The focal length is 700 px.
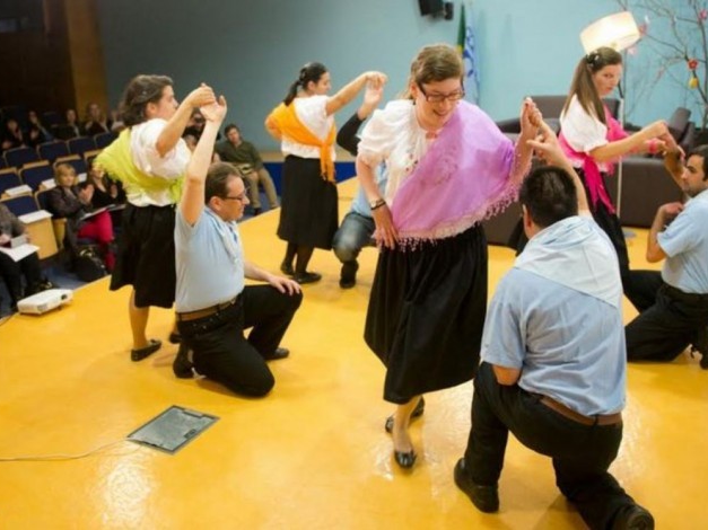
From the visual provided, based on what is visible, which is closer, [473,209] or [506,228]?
[473,209]

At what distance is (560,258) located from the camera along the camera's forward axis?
1780mm

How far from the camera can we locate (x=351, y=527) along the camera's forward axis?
2.16 m

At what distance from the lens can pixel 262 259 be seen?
488cm

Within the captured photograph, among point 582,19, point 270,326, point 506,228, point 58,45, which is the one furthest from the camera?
point 58,45

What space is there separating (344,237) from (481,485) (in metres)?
2.12

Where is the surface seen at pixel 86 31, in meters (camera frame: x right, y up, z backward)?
(-3.93, 3.45, -10.19)

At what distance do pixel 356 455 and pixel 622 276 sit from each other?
161 cm

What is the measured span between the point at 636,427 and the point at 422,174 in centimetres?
137

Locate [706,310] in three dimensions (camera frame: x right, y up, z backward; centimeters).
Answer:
(149, -19, -301)

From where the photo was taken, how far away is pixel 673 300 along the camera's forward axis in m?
3.06

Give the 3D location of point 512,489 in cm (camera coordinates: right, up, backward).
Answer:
(52, -74, -233)

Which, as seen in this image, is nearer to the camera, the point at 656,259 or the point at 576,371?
the point at 576,371

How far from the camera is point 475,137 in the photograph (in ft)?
6.85

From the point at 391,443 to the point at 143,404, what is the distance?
1.09m

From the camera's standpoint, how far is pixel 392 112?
2.17m

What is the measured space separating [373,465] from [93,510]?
951mm

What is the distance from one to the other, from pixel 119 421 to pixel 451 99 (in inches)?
72.6

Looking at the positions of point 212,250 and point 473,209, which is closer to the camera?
point 473,209

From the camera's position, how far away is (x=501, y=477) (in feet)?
7.87

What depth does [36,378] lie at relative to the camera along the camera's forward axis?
10.6 feet

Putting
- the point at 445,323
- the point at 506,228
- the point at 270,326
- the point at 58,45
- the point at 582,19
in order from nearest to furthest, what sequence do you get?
1. the point at 445,323
2. the point at 270,326
3. the point at 506,228
4. the point at 582,19
5. the point at 58,45

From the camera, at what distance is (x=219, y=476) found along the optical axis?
2.44 meters
